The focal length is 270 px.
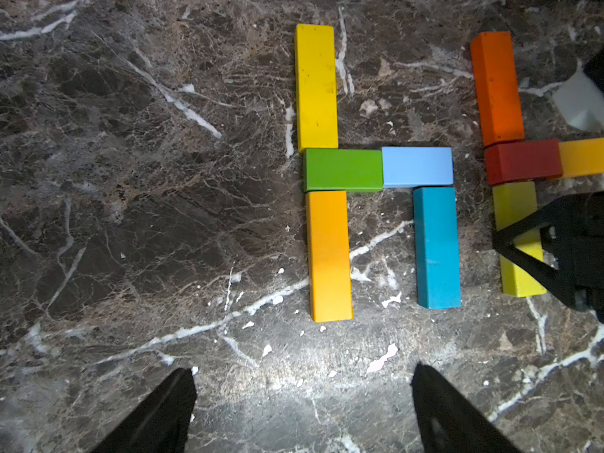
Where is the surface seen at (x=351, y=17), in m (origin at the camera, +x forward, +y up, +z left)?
(0.229, 0.165, -0.042)

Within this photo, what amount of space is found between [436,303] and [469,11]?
246 millimetres

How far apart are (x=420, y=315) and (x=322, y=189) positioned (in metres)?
0.129

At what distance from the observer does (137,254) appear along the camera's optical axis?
196 mm

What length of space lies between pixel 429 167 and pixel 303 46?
13.2cm

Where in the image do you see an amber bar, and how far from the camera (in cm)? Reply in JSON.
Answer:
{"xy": [329, 257], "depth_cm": 20.2}

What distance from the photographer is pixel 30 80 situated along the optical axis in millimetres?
190

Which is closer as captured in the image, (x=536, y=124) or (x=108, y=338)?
(x=108, y=338)

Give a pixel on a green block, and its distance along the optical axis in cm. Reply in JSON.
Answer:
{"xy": [343, 170], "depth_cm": 20.6}

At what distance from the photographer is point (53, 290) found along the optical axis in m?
0.187

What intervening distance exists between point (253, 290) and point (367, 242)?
0.321 feet

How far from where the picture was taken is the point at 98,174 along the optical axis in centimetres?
19.4

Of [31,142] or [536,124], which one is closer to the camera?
[31,142]

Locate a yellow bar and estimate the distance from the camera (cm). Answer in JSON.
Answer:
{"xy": [317, 87], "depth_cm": 20.7}

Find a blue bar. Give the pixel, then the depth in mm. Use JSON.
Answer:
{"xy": [436, 247], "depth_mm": 216}

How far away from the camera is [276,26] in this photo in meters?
0.219

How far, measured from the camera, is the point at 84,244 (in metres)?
0.191

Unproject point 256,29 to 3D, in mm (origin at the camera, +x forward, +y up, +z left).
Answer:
(216, 148, 36)

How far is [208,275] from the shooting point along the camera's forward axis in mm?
203

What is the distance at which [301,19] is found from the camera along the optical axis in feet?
0.730

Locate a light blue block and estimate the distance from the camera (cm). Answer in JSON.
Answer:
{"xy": [417, 167], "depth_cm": 21.7}
